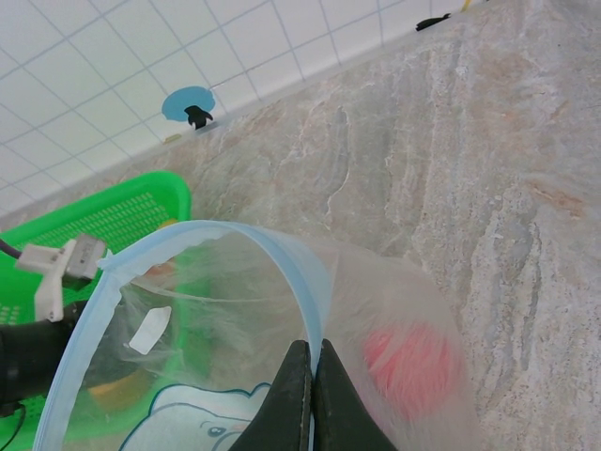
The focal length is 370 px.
In this photo, of the spot at (578, 360) and the spot at (333, 372), the one closer to the camera is the spot at (333, 372).
In camera coordinates, the spot at (318, 31) has a depth of 526 mm.
Judging by eye, the spot at (357, 397) is 65 mm from the camera.
The spot at (426, 258) sits 360 mm from the camera.
